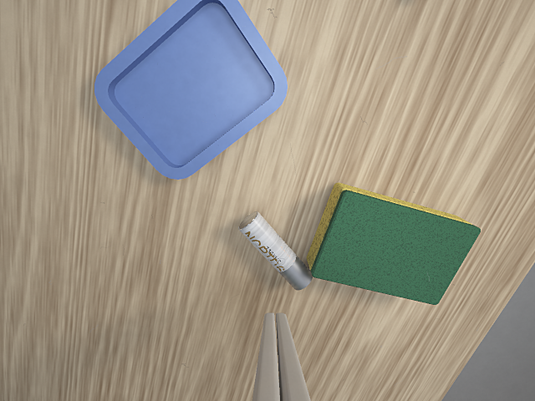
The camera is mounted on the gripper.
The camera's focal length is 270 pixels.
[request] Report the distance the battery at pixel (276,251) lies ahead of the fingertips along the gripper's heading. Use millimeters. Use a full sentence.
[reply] The fingertips would draw even with the battery at pixel (276,251) after a forward move of 42 mm.
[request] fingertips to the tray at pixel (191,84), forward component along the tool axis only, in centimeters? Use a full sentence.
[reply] Along the gripper's pointing direction, the tray at pixel (191,84) lies ahead of the fingertips by 5.5 cm.
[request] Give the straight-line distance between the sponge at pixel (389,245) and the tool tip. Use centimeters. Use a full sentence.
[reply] The straight-line distance between the gripper tips and the sponge at pixel (389,245) is 9.0 cm.
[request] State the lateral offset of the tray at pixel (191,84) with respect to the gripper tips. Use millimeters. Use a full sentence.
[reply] Relative to the jaws, the side-to-side position of the tray at pixel (191,84) is 49 mm to the left.
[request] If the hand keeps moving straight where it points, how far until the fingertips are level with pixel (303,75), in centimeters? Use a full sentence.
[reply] The along-axis distance from the fingertips to pixel (303,75) works out to 6.0 cm.
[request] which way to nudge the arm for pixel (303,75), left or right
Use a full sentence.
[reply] The lateral correction needed for pixel (303,75) is to the right.
